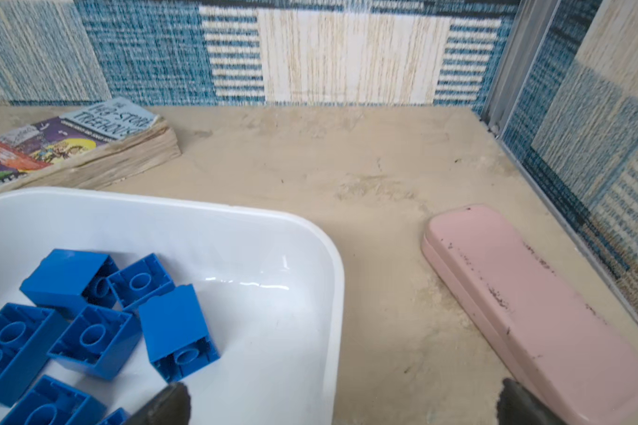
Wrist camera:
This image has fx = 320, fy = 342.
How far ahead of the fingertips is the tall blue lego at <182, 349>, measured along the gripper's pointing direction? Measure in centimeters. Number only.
7.2
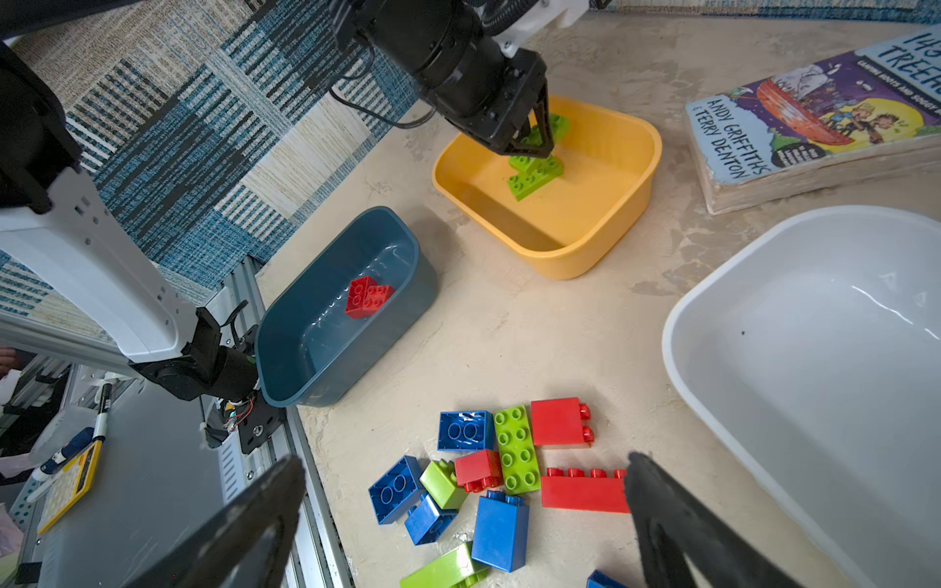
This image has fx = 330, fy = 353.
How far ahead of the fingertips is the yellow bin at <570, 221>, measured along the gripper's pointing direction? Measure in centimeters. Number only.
31.3
